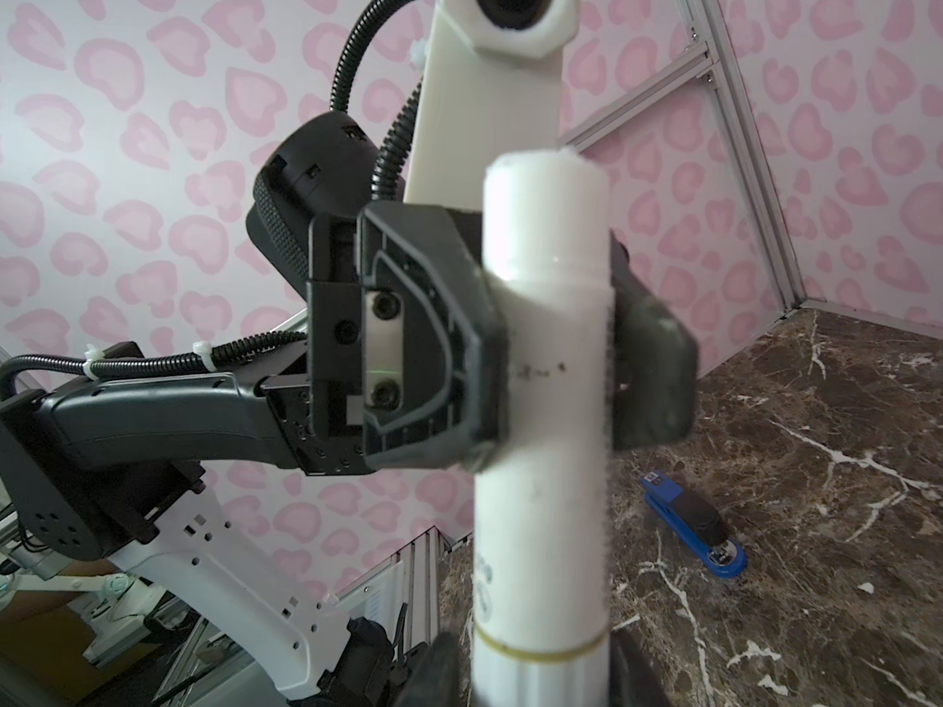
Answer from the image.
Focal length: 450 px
Q: I want a half-size crop that includes the blue stapler at 690,514. Which half do I discard, right or left?
A: Left
Q: If a person has spotted the white glue stick at 539,672, is looking leftward in the picture the right advice for finding the blue stapler at 690,514?
A: No
